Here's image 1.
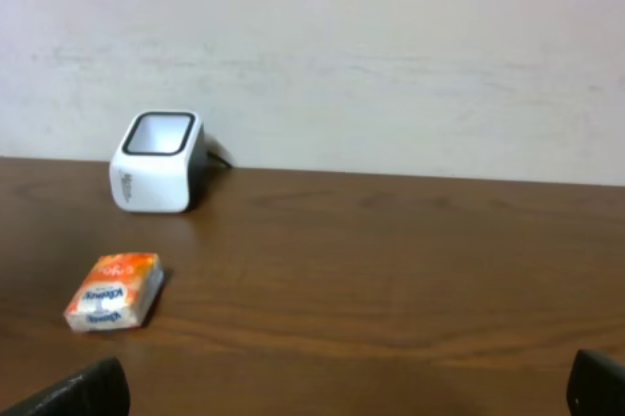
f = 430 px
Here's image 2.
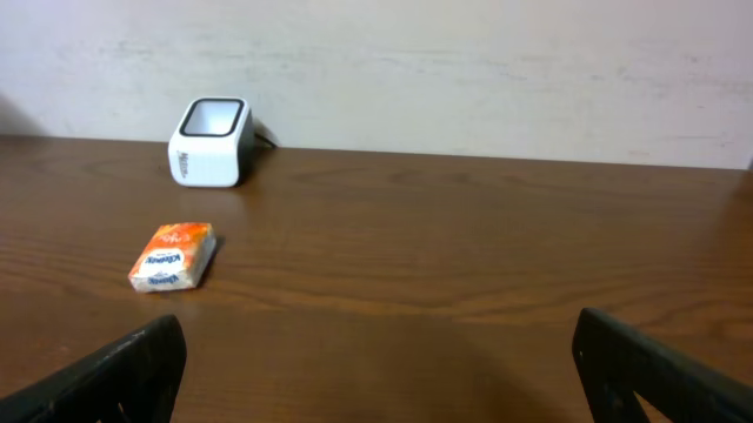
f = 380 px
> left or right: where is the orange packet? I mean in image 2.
Left.
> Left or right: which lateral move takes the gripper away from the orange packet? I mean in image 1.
Right.
